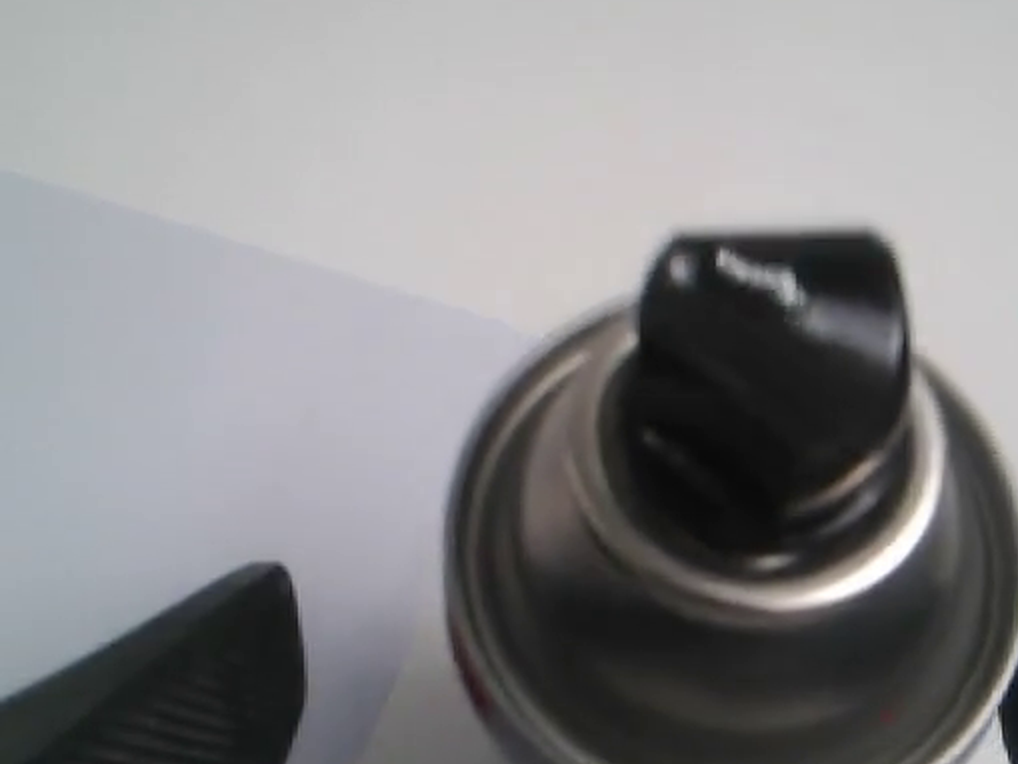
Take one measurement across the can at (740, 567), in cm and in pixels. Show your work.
Actual size: about 5.8 cm
Opposite edges: (476, 711), (986, 434)
Size in pixels = sqrt((986 - 476)^2 + (711 - 434)^2) = 580 px
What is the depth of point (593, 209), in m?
0.29
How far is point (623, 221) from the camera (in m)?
0.29
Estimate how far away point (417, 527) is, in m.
0.24
